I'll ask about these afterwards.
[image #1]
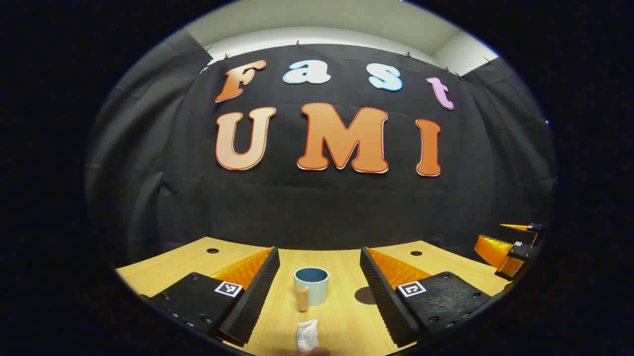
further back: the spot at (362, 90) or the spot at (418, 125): The spot at (362, 90).
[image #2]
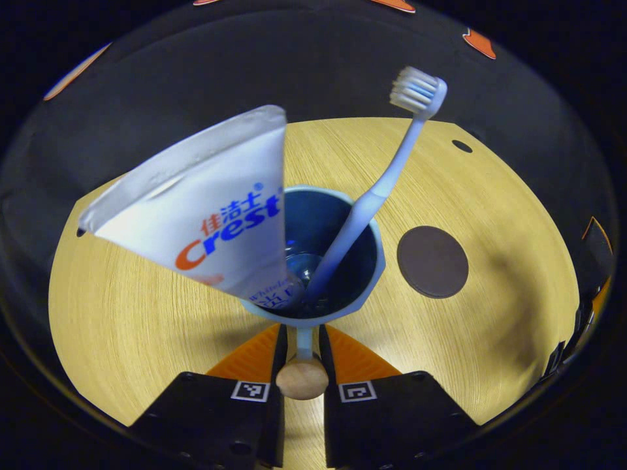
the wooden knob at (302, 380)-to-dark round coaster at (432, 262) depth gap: 15.2 cm.
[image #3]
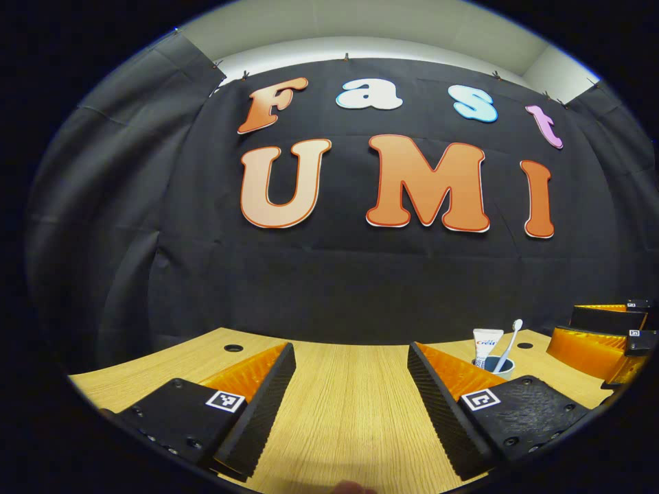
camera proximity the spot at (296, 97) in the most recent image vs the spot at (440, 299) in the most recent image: The spot at (440, 299) in the most recent image.
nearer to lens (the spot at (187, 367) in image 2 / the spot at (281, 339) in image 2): The spot at (281, 339) in image 2.
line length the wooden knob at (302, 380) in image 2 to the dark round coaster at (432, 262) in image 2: 21.3 cm.
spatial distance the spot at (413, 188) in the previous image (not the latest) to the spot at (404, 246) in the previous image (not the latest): 11.6 cm.
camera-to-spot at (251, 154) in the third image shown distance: 62.7 cm.
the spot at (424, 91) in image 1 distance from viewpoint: 54.0 cm.
